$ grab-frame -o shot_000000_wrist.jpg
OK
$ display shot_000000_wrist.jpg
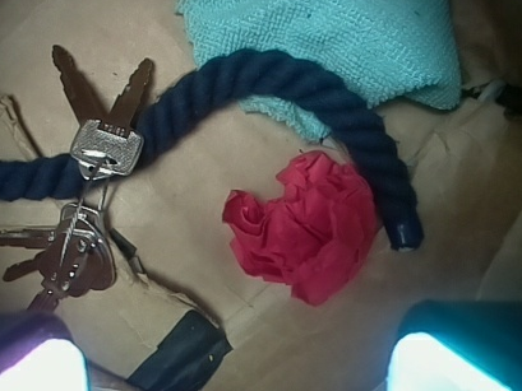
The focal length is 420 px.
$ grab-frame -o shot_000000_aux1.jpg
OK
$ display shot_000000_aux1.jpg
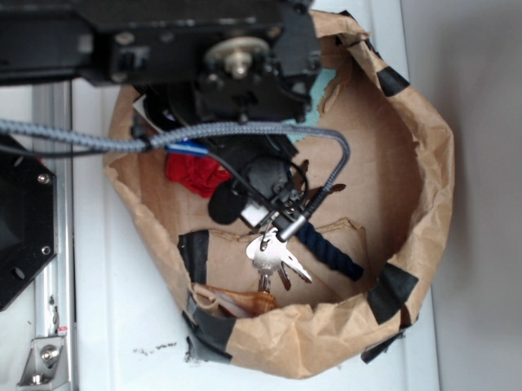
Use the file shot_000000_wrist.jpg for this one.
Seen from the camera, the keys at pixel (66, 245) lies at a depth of 16.7 centimeters.
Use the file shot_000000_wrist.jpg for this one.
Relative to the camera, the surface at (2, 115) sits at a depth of 16.2 centimeters.
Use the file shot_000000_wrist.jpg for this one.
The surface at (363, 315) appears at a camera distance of 17.3 centimeters.
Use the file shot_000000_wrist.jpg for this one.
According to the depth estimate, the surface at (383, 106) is 17.1 centimeters from the camera.
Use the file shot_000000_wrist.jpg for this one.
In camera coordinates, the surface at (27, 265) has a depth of 16.9 centimeters.
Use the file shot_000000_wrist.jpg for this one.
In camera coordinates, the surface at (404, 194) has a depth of 16.0 centimeters.
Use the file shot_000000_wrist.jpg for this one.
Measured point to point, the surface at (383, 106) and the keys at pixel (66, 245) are 14.1 centimeters apart.
